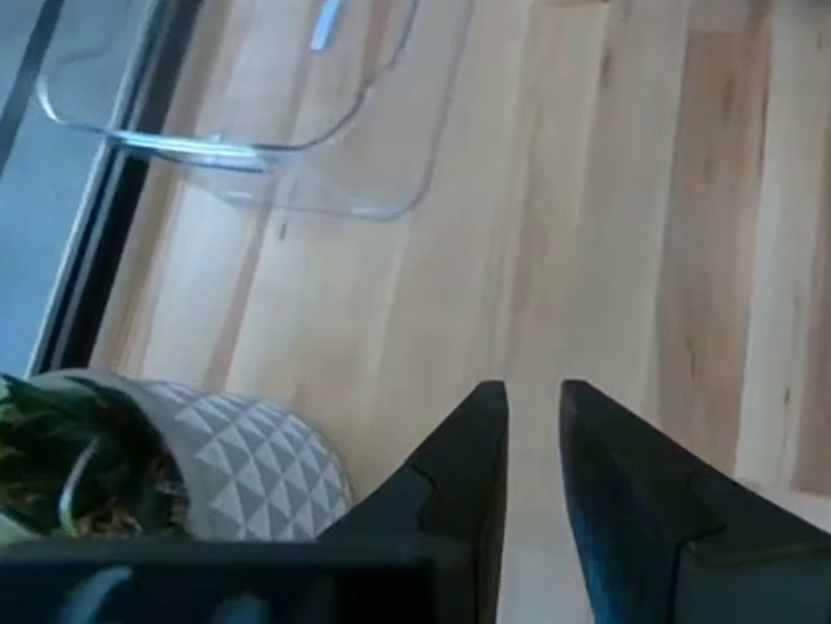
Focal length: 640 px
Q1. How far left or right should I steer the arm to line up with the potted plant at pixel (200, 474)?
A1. The lateral shift required before the jaws line up with the potted plant at pixel (200, 474) is 10 centimeters to the left.

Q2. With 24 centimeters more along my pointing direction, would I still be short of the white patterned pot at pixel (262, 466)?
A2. No

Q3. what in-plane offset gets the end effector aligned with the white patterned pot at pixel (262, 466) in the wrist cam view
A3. In the wrist camera view, aligning the jaws with the white patterned pot at pixel (262, 466) takes a move of 9 centimeters to the left and 9 centimeters down.

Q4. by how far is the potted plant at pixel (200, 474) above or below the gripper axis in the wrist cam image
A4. The up/down move of the end effector in its own frame that lines it up with the potted plant at pixel (200, 474) is 7 centimeters down.

